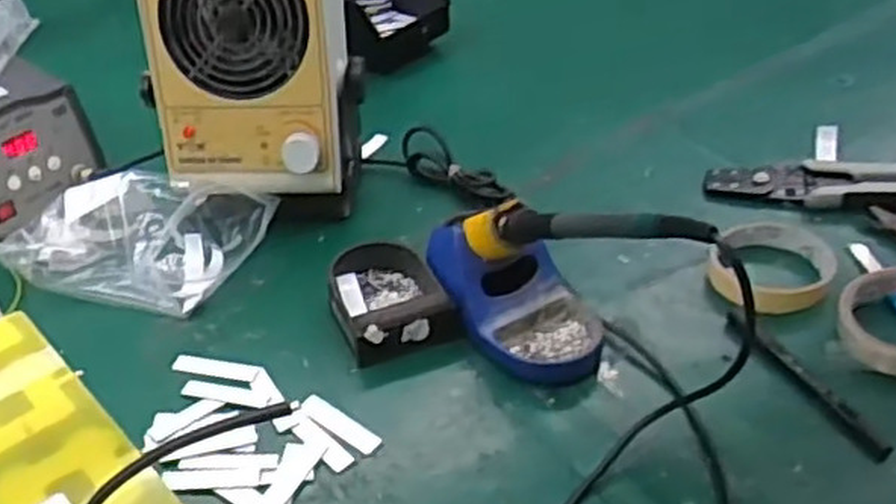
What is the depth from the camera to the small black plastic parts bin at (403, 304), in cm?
67.6
